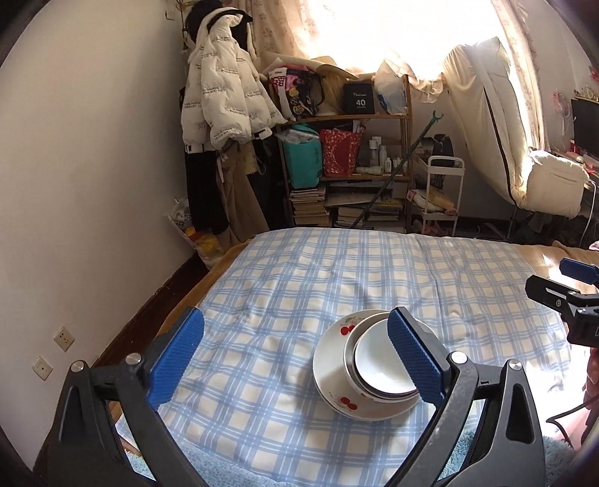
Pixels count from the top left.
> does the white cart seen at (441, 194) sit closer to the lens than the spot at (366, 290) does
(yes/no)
No.
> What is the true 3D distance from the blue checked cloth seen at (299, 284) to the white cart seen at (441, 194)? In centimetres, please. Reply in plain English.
I'd say 89.6 cm.
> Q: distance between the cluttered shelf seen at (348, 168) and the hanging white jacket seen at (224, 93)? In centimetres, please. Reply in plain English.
Roughly 70.1 cm in a straight line.
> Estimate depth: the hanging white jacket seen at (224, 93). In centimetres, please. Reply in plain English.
The depth is 74.0 cm.
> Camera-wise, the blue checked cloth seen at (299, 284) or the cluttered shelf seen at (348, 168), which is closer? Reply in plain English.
The blue checked cloth is closer to the camera.
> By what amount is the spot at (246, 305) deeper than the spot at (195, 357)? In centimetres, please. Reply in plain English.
Estimated 10.5 cm.
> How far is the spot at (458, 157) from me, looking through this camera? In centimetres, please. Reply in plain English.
Roughly 108.9 cm from the viewpoint.
